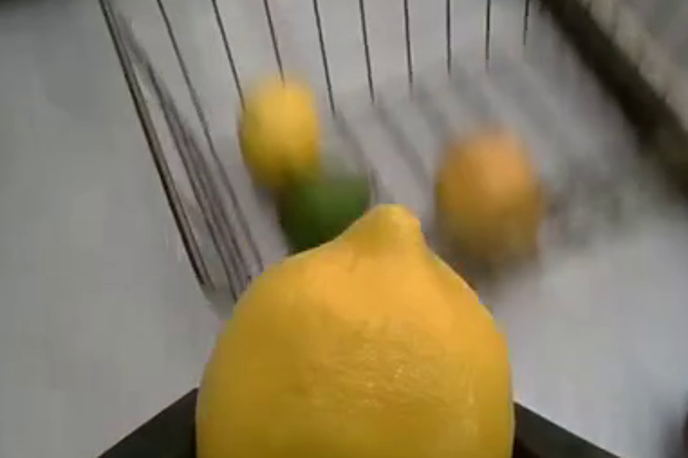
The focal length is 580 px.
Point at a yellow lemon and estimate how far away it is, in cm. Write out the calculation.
Pixel: (278, 116)
Opposite edges: (274, 78), (283, 186)
Size in pixels = √((283 − 274)² + (186 − 78)²) = 108 px
Physical size ≈ 6.7 cm
Depth = focal length × physical size ÷ size in pixels = 580 × 6.7 ÷ 108 = 36.0 cm
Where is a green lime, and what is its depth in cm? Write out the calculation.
Pixel: (325, 201)
Opposite edges: (282, 224), (369, 189)
Size in pixels = √((369 − 282)² + (224 − 189)²) = 94 px
Physical size ≈ 5.2 cm
Depth = focal length × physical size ÷ size in pixels = 580 × 5.2 ÷ 94 = 32.1 cm
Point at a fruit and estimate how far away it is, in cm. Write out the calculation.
Pixel: (354, 404)
Opposite edges: (197, 421), (511, 421)
Size in pixels = 511 − 197 = 314 px
Physical size ≈ 4.4 cm
Depth = focal length × physical size ÷ size in pixels = 580 × 4.4 ÷ 314 = 8.1 cm
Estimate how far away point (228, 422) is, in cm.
8.0
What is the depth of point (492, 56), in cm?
41.9
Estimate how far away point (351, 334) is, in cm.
7.8
